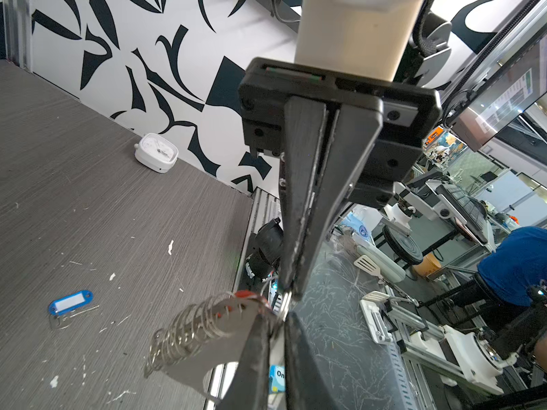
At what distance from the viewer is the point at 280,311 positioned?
91 millimetres

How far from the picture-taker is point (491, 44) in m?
0.51

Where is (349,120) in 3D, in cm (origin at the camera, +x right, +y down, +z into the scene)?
(3.4, -3.5, 10.0)

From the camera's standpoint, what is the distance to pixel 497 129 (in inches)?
24.96

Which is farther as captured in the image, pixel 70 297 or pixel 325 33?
pixel 70 297

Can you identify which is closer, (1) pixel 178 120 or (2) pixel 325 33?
(2) pixel 325 33

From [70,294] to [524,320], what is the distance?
1.08 m

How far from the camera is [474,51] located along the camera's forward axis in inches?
21.30

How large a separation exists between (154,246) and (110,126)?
37.4 centimetres

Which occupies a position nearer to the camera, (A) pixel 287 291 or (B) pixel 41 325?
(A) pixel 287 291

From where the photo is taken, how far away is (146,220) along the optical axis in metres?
0.49

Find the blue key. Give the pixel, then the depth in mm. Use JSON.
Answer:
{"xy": [70, 302], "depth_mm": 340}

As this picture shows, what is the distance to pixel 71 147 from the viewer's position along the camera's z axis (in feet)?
1.68

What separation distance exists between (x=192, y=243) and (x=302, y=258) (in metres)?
0.47

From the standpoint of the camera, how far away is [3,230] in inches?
13.97

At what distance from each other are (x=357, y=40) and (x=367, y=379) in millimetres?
640

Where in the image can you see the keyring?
(188, 330)

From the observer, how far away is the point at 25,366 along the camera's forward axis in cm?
28.5

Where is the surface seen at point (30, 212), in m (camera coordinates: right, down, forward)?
(-0.407, 0.012, 0.389)
